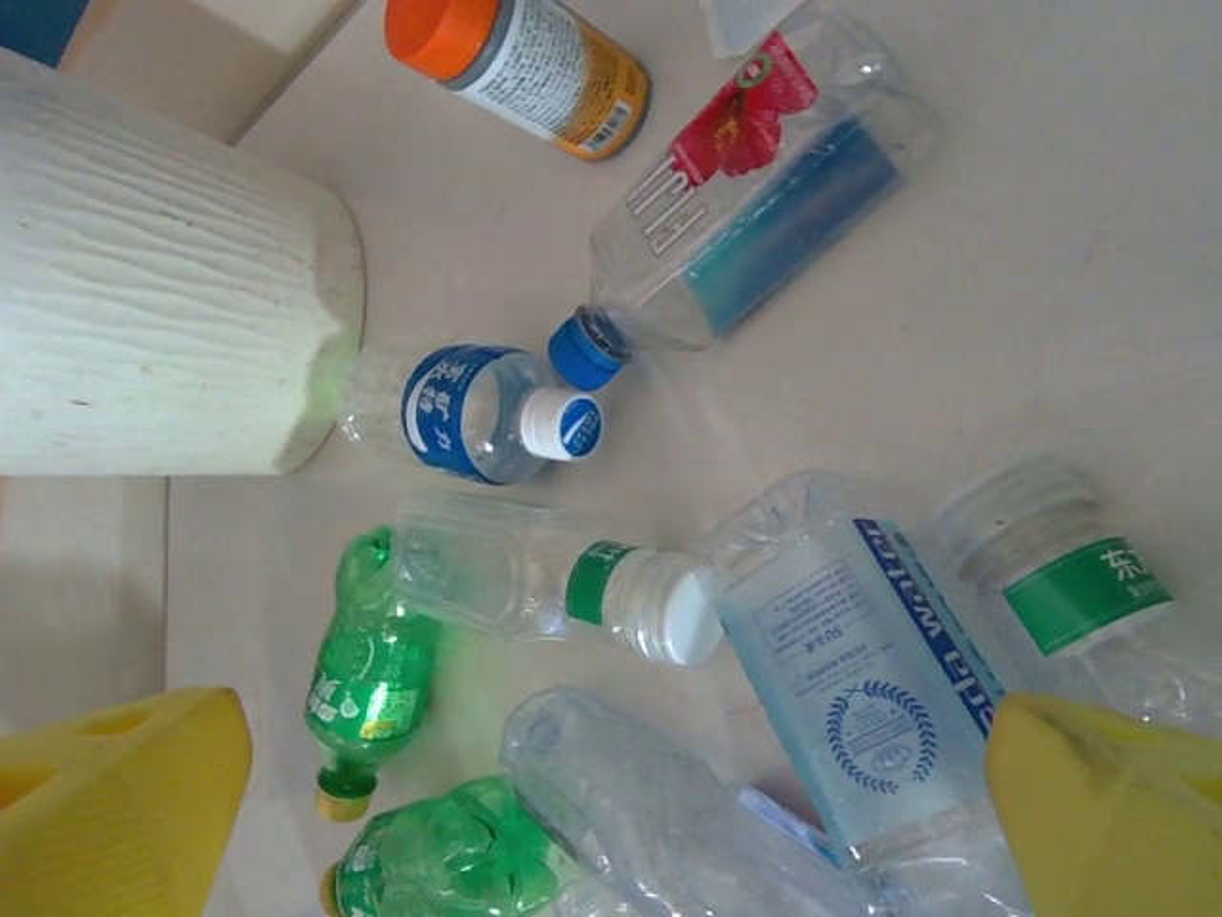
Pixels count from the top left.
If the image is split into two equal columns numbered 0 and 1 from the right, which holds the green bottle at pixel (367, 702), column 0 or column 1? column 1
Does hugging the right side of the frame give less or more clearance from the green bottle at pixel (367, 702) than hugging the left side? more
